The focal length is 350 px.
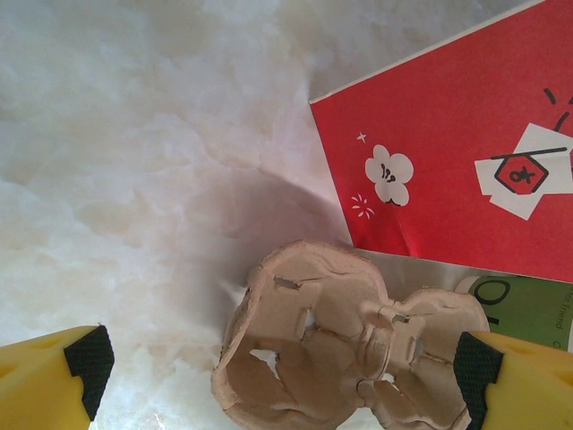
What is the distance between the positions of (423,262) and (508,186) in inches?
6.41

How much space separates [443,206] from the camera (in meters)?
0.177

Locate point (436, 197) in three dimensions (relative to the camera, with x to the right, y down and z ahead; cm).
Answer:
(7.9, -1.0, 17.8)

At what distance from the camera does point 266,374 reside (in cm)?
19.9

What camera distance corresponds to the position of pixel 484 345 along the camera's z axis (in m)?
0.083

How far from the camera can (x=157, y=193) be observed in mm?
190

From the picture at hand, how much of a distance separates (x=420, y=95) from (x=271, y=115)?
93 millimetres

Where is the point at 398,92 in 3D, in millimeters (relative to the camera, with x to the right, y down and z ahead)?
(59, -62, 174)

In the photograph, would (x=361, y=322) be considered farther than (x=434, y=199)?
Yes

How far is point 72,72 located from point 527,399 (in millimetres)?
210

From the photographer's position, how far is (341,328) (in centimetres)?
23.0

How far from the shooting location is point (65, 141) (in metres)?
0.169

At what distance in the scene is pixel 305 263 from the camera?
19.0cm

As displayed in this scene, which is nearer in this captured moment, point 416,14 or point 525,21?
point 525,21

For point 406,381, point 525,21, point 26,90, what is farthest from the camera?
point 406,381

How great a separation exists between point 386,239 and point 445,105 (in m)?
0.095

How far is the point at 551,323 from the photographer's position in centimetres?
24.2
